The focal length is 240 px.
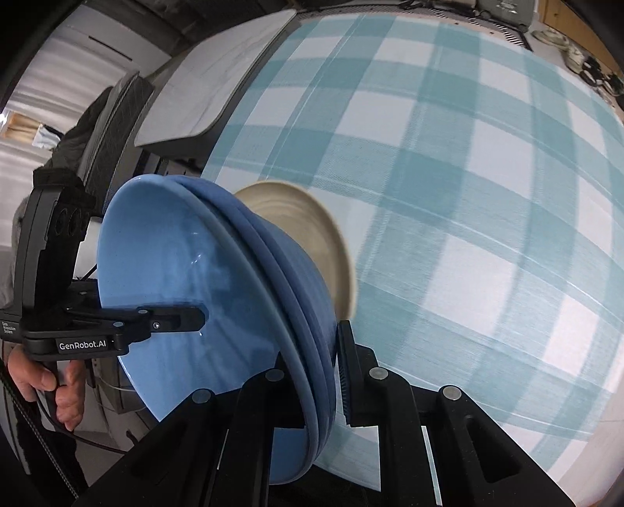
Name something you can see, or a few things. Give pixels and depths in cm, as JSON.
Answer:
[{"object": "beige plate", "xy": [312, 226], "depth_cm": 21.8}]

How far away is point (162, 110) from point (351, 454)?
1.064 metres

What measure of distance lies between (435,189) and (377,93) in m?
0.149

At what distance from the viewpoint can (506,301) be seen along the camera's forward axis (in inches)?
6.99

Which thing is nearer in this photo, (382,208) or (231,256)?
(231,256)

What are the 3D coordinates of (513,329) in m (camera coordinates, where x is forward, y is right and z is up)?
(0.172, 0.185, -0.057)

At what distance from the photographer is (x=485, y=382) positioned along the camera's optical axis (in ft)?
0.581

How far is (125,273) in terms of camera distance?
0.415 ft

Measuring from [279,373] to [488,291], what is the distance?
20.3 cm

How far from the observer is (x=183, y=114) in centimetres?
50.4

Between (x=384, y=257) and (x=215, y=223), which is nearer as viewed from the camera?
(x=215, y=223)

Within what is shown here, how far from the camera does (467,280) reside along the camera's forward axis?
0.193 metres

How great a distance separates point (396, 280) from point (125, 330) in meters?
0.217

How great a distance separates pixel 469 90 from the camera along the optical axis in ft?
0.627

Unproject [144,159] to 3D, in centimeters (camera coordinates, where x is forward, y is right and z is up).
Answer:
(110.3, -114.8, 71.7)

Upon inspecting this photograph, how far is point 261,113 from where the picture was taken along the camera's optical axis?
284 millimetres

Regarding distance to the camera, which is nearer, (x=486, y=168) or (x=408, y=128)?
(x=486, y=168)

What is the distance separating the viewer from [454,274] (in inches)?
7.77
